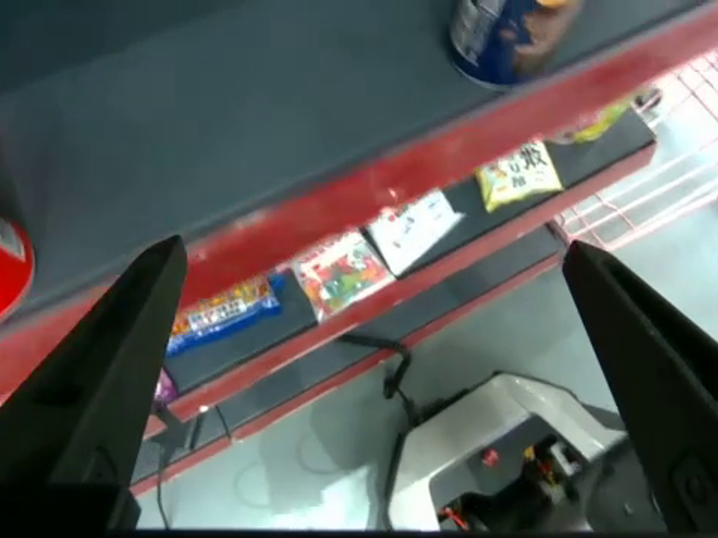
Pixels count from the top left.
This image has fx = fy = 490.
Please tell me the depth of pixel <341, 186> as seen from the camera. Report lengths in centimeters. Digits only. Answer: 28.7
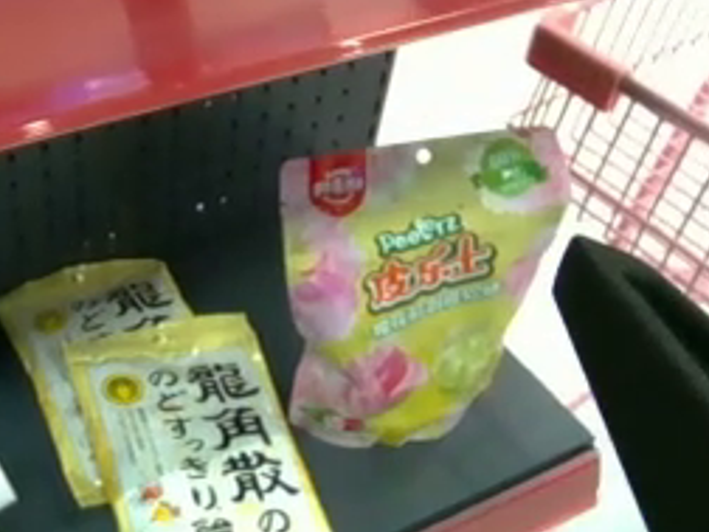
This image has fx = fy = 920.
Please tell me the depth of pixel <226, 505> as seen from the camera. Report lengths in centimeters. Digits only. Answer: 54.4
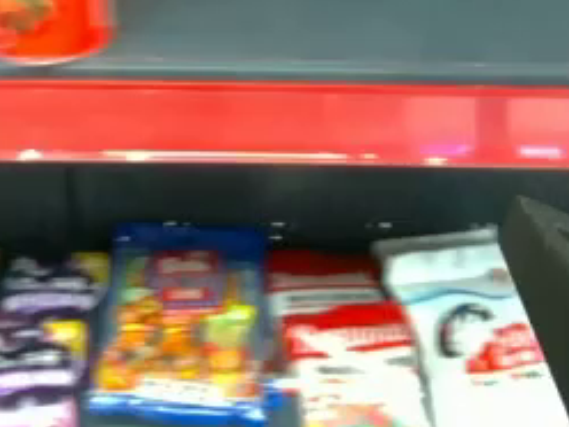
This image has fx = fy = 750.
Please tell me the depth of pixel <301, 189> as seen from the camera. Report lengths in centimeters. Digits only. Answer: 83.2
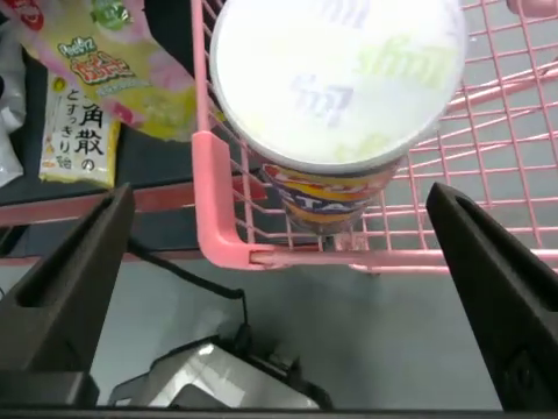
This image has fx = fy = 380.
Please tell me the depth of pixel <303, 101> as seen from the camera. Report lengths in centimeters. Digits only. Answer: 11.1
